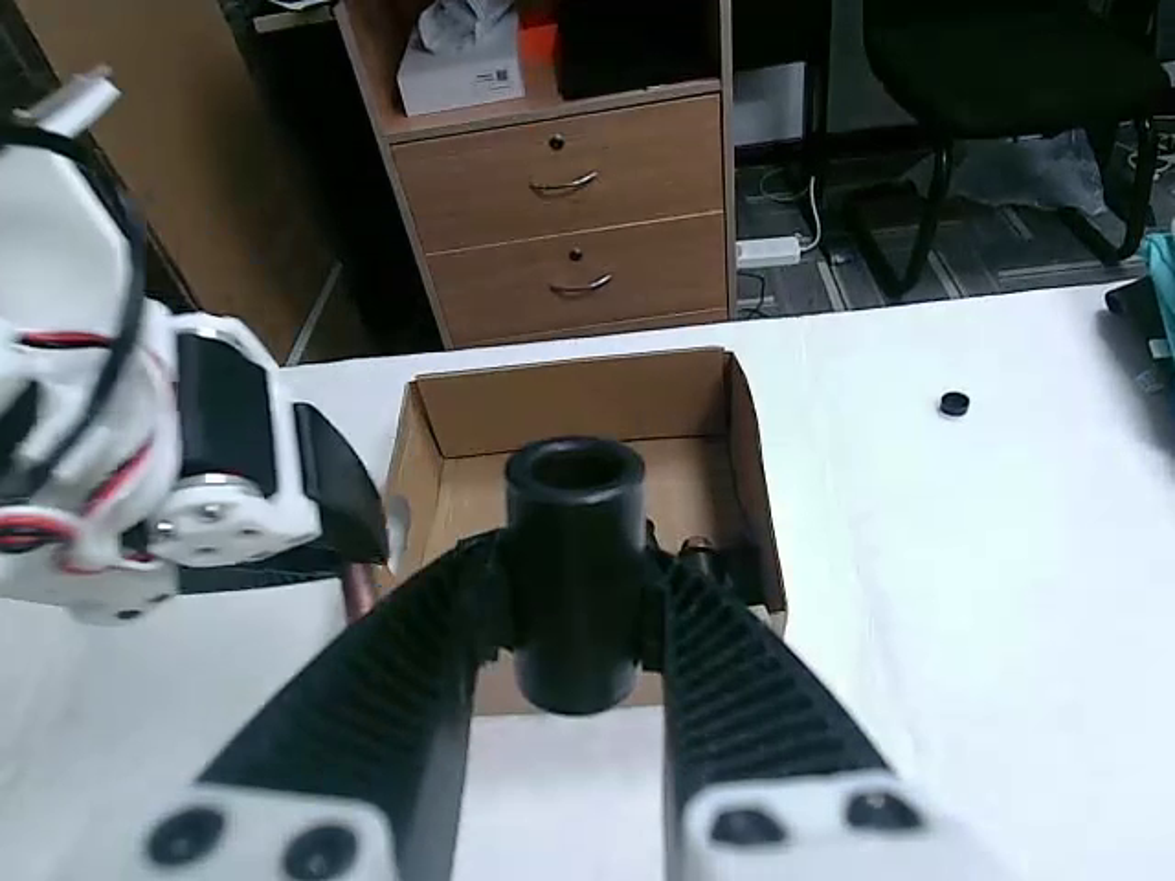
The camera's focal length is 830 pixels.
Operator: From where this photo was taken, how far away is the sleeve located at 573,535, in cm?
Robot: About 12.4cm.
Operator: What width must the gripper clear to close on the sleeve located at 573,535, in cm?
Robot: About 2.3cm.
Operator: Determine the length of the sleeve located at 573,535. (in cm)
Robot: About 4.7cm.
